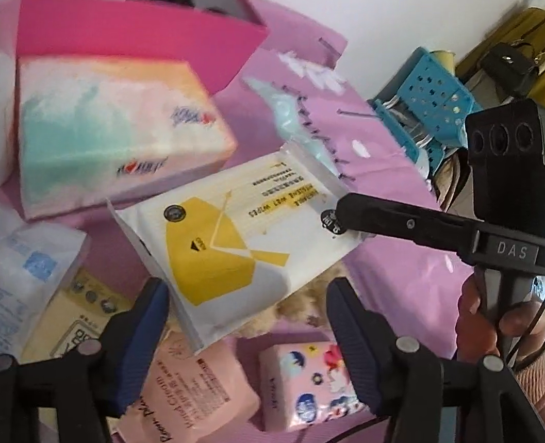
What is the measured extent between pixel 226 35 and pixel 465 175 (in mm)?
1248

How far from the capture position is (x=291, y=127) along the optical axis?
1.104 feet

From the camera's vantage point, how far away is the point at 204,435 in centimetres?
13.1

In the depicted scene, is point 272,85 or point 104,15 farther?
point 272,85

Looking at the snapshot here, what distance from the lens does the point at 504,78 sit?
794 mm

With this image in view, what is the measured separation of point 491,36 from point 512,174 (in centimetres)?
113.9

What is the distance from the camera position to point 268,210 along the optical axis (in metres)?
0.161

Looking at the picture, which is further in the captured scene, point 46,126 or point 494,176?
point 494,176

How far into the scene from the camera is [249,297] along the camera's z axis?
0.130 m

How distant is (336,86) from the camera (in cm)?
49.6

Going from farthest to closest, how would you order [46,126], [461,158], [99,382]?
1. [461,158]
2. [46,126]
3. [99,382]

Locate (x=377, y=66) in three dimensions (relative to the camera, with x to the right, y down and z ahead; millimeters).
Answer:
(280, -397, 723)

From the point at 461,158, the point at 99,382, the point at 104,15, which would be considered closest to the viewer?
the point at 99,382

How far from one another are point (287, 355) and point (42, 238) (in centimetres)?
14.3

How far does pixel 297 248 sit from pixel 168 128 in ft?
0.306

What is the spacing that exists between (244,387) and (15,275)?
12.4 centimetres

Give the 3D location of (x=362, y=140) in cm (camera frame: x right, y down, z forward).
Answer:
(12.9, -11.4, 42.7)

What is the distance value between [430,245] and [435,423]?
104 millimetres

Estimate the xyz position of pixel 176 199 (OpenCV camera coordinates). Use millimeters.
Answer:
(-47, -11, 151)

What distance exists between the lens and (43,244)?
0.395 feet

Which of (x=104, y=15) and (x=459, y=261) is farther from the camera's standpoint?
(x=459, y=261)

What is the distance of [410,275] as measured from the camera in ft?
1.089

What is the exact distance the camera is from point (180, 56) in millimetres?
201
